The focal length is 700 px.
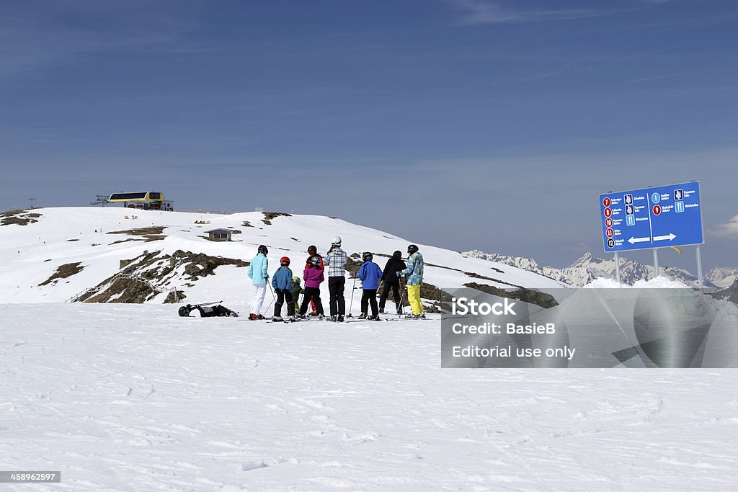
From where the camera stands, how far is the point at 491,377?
10.1 m

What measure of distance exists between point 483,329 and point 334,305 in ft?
26.9

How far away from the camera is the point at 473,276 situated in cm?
5956

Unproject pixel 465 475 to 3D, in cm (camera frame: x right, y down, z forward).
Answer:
(76, 180, 549)

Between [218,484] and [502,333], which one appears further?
[502,333]

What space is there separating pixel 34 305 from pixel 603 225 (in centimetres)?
1880

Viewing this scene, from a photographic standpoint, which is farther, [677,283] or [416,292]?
[416,292]

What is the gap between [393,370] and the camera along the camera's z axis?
10680mm

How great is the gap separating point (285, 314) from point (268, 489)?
16743 millimetres

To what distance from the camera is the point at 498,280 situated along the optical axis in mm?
62281

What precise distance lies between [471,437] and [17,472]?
391cm

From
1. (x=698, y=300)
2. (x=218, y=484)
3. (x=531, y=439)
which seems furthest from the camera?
(x=698, y=300)

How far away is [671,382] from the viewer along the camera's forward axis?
9.50m

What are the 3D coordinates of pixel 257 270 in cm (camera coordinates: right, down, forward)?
(-282, 62, 1770)

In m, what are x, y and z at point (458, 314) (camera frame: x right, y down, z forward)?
(1.38, 1.06, 10.83)

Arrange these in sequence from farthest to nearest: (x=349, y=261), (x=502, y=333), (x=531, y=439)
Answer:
1. (x=349, y=261)
2. (x=502, y=333)
3. (x=531, y=439)

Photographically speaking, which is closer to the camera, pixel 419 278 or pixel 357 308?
pixel 419 278

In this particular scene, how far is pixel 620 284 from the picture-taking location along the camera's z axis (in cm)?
1711

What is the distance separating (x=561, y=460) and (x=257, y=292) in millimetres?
13492

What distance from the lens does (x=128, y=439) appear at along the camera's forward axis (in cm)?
647

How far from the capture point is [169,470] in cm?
555

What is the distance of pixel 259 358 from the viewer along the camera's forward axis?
11906 mm

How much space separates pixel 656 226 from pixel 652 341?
317 inches
